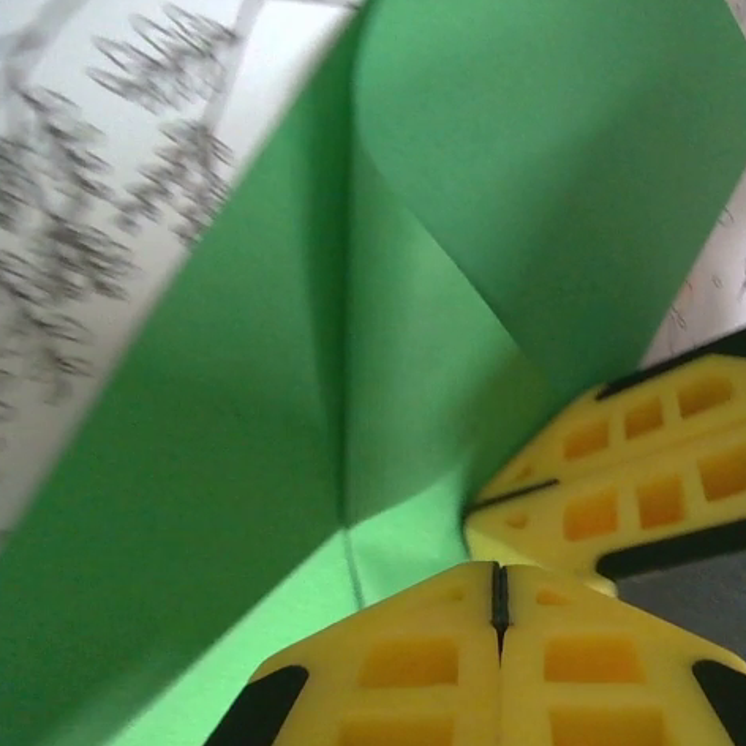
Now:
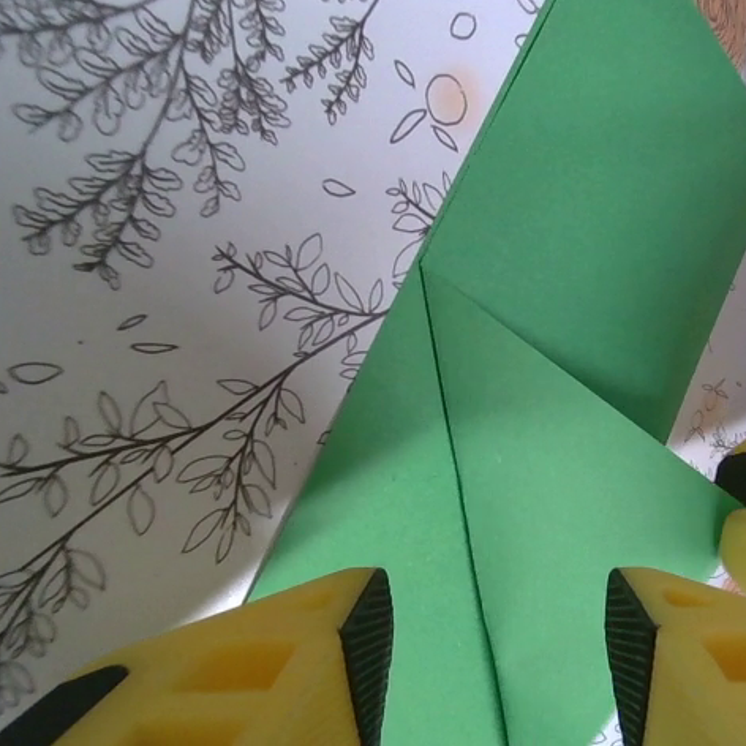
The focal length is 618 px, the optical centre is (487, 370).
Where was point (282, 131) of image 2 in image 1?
[127, 281]
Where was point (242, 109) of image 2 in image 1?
[67, 270]
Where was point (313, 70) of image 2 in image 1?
[153, 197]
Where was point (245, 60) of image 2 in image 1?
[61, 213]
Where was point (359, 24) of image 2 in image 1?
[200, 124]
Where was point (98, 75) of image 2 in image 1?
out of view
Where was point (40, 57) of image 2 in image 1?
out of view
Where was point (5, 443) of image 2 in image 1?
out of view
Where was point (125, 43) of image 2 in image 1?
out of view
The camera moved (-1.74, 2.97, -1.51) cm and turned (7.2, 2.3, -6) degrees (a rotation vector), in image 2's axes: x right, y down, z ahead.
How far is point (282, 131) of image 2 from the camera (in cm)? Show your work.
Match in image 1: (127, 281)
Lens distortion: small
Without the rotation = (127, 281) rotated by (-7.2, -2.3, 6) degrees = (106, 319)
Shift in y = 319 - 131 = 188 px
Pixels from centre = 319 - 370 = -51 px
Depth = (focal length * move down - pixels from centre * move ahead) / shift = (618 * 2.97 - (-51) * (-1.51)) / 188 = (1835.46 - 77.01) / 188 = 1758.45 / 188 = 9.4 cm
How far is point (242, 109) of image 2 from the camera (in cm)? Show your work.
Match in image 1: (67, 270)
Lens distortion: small
Without the rotation = (67, 270) rotated by (-7.2, -2.3, 6) degrees = (46, 302)
Shift in x = 46 - 242 = -196 px
Pixels from centre = 46 - 487 = -441 px
Depth = (focal length * move right - pixels from centre * move ahead) / shift = (618 * (-1.74) - (-441) * (-1.51)) / (-196) = (-1075.32 - 665.91) / (-196) = -1741.23 / (-196) = 8.9 cm
